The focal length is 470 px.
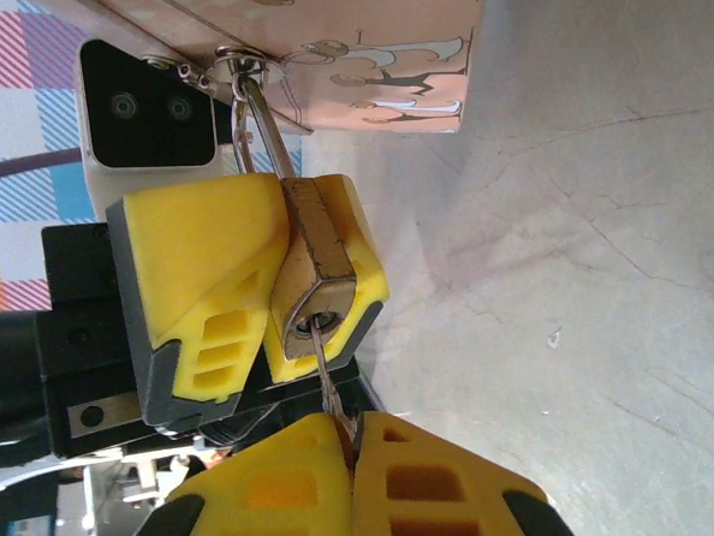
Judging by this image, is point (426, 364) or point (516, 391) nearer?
point (516, 391)

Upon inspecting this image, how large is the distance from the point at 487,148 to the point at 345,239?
163 mm

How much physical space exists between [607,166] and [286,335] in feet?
0.44

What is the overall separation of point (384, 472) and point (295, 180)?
0.181 ft

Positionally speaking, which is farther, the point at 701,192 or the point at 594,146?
the point at 594,146

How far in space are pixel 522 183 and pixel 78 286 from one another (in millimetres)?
177

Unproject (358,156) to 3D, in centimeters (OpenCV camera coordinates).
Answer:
(0.1, -9.9, 41.8)

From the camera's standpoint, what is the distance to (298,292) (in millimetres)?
86

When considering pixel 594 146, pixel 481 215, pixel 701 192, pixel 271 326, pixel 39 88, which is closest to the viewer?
pixel 271 326

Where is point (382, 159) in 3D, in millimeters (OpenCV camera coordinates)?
(20, -84, 364)

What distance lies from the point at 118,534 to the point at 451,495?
1.16 m

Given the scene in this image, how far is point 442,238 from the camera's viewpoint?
0.28 m

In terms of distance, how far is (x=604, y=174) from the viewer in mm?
167

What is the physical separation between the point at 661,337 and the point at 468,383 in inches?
5.16

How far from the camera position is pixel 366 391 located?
0.46 m

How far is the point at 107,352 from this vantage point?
0.447 ft

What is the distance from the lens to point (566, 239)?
18.8 centimetres

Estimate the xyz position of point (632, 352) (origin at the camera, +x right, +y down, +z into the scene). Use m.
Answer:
(0.094, 0.029, 0.163)

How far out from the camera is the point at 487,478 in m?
0.07

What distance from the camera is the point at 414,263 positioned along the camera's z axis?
1.074ft

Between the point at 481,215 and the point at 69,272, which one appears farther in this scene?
the point at 481,215

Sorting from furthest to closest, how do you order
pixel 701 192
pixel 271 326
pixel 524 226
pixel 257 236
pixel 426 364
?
pixel 426 364 → pixel 524 226 → pixel 701 192 → pixel 271 326 → pixel 257 236

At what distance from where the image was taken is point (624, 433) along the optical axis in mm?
169
